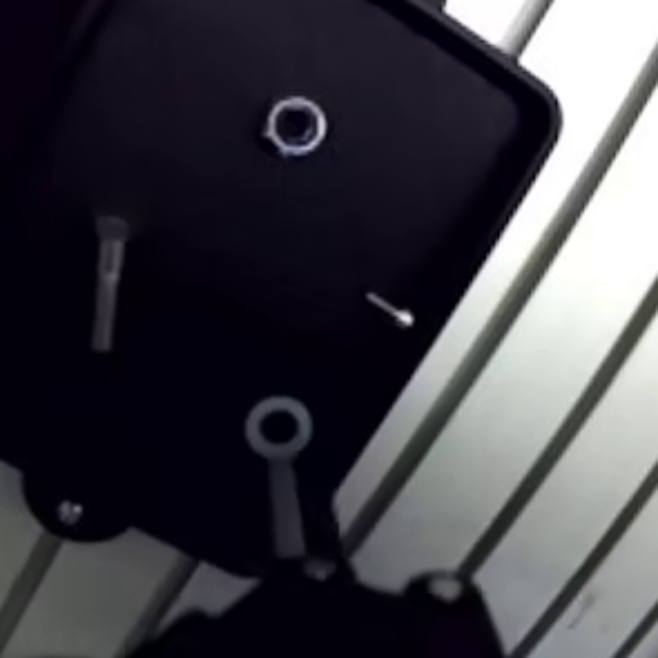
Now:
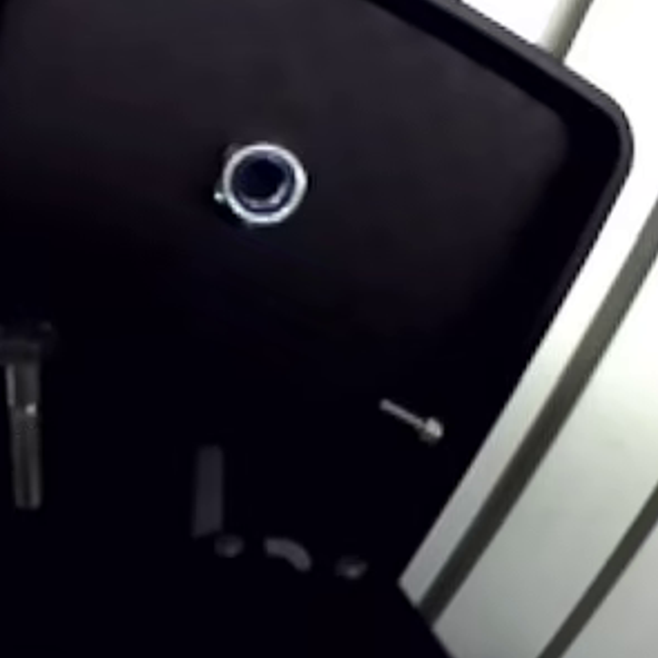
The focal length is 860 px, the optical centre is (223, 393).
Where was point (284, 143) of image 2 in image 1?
[311, 97]
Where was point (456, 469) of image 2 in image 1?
[416, 355]
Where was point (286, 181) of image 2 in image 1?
[311, 126]
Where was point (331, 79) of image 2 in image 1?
[348, 59]
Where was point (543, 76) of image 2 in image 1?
[501, 71]
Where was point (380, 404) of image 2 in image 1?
[366, 295]
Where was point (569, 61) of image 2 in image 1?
[522, 59]
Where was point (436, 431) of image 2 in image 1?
[407, 319]
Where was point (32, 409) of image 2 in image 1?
[114, 275]
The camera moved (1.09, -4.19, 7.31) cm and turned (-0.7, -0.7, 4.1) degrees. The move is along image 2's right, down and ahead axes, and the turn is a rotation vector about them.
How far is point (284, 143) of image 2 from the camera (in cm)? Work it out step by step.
Same point in image 1: (311, 97)
Lens distortion: too large to triangulate
Depth by eye ≈ 18.9 cm
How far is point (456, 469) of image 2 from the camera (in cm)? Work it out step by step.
Same point in image 1: (416, 355)
Lens distortion: too large to triangulate
Depth by eye ≈ 20.3 cm
